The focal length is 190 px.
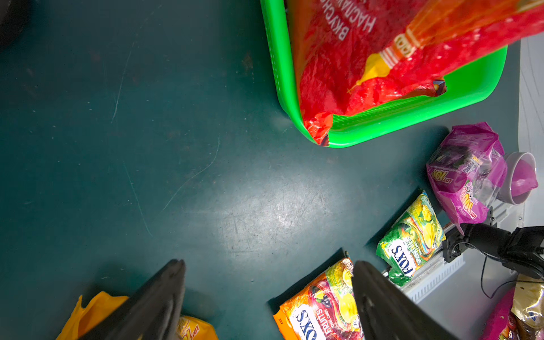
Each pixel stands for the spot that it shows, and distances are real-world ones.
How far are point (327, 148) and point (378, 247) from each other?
0.209 meters

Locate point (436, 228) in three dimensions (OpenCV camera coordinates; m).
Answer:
(0.344, 0.122, 0.392)

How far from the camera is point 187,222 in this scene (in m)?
0.243

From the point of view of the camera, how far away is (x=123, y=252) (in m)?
0.222

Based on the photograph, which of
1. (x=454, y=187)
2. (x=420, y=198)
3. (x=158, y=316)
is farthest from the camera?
(x=420, y=198)

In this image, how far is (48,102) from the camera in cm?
18.3

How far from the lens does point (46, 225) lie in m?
0.194

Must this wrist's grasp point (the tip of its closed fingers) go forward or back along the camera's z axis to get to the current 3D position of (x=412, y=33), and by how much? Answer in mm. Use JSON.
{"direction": "forward", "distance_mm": 20}

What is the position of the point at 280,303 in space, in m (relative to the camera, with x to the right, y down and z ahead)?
(0.017, 0.212, 0.312)

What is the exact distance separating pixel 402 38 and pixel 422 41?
0.037ft

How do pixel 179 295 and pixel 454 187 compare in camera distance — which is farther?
pixel 454 187

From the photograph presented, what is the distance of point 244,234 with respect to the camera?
27.4 centimetres

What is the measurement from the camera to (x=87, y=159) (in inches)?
7.85

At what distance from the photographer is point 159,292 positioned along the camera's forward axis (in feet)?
0.249

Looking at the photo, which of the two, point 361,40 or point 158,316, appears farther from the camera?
point 361,40

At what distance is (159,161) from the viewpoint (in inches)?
8.80

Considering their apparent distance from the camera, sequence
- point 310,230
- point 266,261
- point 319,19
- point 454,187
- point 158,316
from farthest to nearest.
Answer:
point 454,187, point 310,230, point 266,261, point 319,19, point 158,316

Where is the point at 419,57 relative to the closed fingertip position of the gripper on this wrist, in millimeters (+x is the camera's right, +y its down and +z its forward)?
(95, -115, 26)

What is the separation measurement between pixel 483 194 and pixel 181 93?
22.05 inches

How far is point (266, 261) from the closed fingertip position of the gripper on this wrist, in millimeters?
217

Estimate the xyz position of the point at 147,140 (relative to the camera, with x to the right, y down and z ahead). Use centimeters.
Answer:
(-13.9, -2.7, 21.6)

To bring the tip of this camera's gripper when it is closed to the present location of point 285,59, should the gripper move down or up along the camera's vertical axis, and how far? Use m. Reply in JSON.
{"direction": "up", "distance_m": 0.137}

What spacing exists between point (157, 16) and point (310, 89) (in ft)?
0.611

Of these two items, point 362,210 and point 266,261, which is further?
point 362,210

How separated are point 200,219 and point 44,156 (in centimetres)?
16.3

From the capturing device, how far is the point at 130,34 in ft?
0.654

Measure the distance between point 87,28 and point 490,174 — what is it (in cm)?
64.8
